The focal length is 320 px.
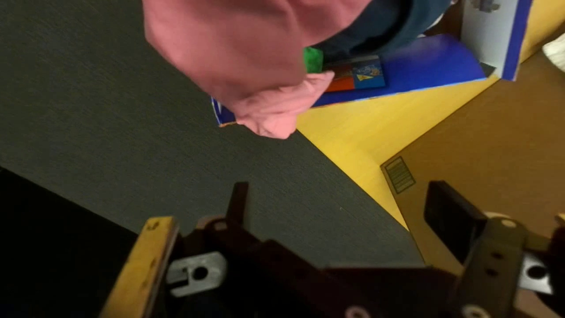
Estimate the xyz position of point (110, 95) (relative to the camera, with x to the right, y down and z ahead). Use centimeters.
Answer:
(-67.0, -25.0, 126.3)

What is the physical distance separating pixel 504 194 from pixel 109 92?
4.275ft

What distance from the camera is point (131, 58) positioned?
1182 mm

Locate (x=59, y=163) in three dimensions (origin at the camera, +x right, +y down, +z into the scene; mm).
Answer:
(-990, 16, 1445)

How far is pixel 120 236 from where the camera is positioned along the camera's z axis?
1655mm

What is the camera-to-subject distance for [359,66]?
12.16 inches

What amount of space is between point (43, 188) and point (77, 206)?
0.545 feet

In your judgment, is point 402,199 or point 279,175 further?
point 279,175

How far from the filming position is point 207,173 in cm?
153.0

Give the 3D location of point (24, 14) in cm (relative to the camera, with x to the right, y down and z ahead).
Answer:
(-84.3, -47.7, 106.4)

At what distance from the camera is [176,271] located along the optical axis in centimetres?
10.9

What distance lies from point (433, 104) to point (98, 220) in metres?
1.637

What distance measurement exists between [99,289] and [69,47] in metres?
1.030

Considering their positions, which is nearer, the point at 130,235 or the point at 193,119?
the point at 193,119

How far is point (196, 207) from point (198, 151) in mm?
361

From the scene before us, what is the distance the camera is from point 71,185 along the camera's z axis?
1528 millimetres

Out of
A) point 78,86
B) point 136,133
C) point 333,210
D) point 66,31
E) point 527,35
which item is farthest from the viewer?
point 333,210

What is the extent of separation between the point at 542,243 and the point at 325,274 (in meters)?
0.086

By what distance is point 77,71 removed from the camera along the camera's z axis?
1196 mm

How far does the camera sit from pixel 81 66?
3.900ft

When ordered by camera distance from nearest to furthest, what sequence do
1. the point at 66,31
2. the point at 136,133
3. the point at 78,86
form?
1. the point at 66,31
2. the point at 78,86
3. the point at 136,133

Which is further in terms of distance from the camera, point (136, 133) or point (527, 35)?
point (136, 133)

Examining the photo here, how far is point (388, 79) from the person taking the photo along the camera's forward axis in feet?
0.955
